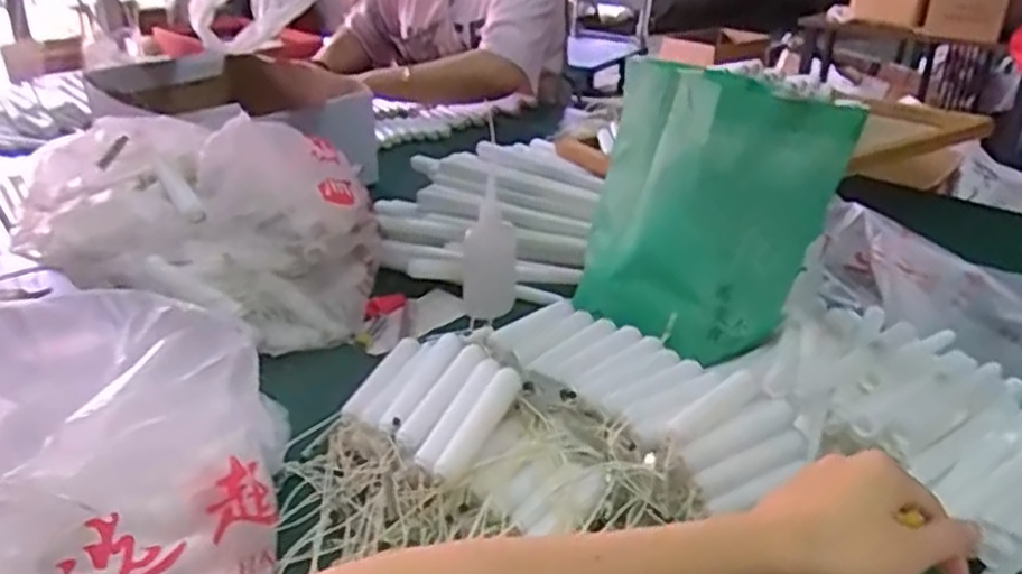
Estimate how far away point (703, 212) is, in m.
0.592
